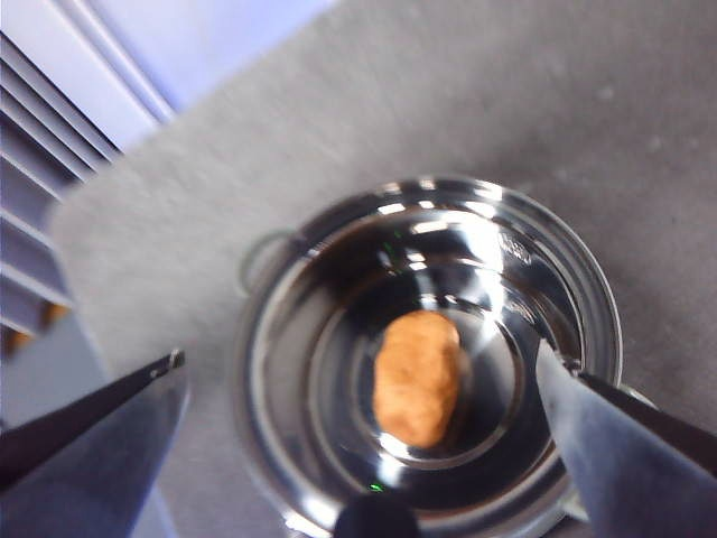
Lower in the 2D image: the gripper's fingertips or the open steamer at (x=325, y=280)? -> The gripper's fingertips.
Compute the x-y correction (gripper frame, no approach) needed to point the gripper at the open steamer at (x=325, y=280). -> Left by 3.2 centimeters, down by 7.7 centimeters.
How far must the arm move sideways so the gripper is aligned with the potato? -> Right by 3.3 centimeters.
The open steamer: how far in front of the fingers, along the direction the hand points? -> 24.2 centimeters.
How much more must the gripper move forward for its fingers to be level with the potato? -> 16.2 centimeters.
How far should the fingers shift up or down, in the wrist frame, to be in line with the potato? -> Down by 11.2 centimeters.
